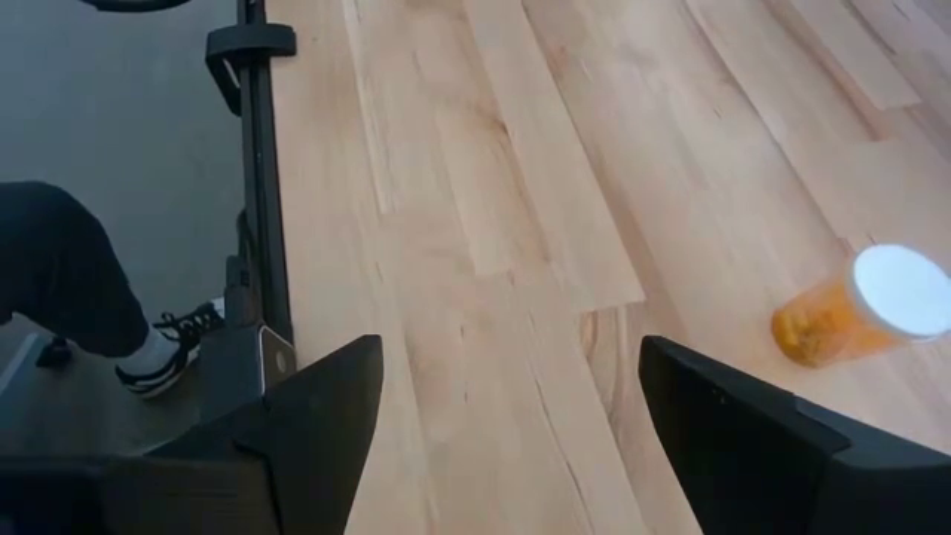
Input: To fix the centring error on the orange bottle at (877, 309), should the camera be rotated left or right?
(A) left
(B) right
Output: B
Input: Hand placement for shoving the white cap at (899, 281) toward the gripper: right or left side of it, from the camera's view?
(A) right
(B) left
Output: A
